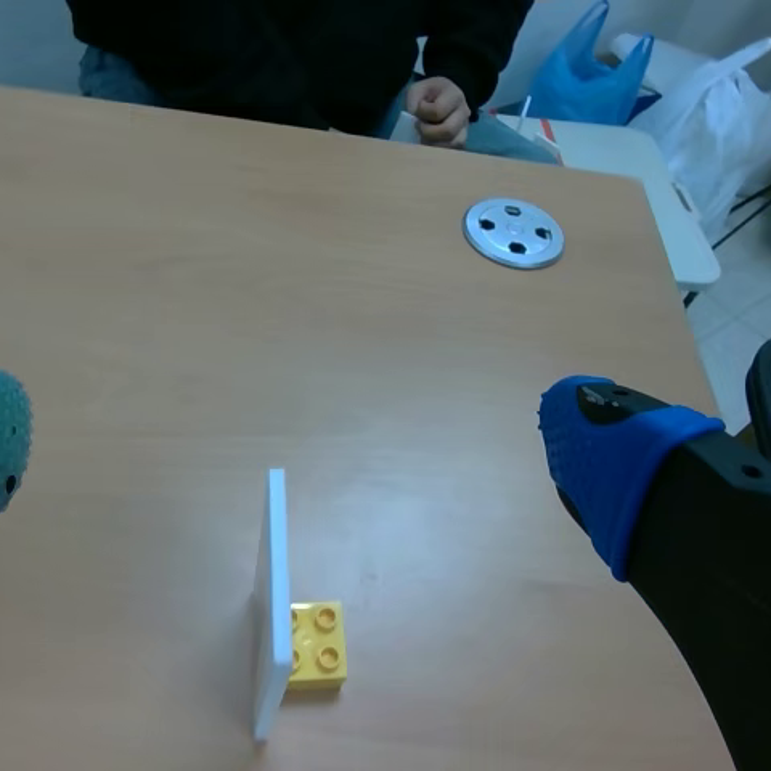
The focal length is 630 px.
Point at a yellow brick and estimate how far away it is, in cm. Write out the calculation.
Pixel: (315, 644)
Opposite edges: (317, 603), (317, 689)
Size in pixels = 689 - 603 = 86 px
Actual size ≈ 3.6 cm
Depth = focal length * actual size / size in pixels = 630 * 3.6 / 86 = 26.4 cm
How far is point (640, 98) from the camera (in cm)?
159.9
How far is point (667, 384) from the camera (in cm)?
41.3
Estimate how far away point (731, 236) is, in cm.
177.9
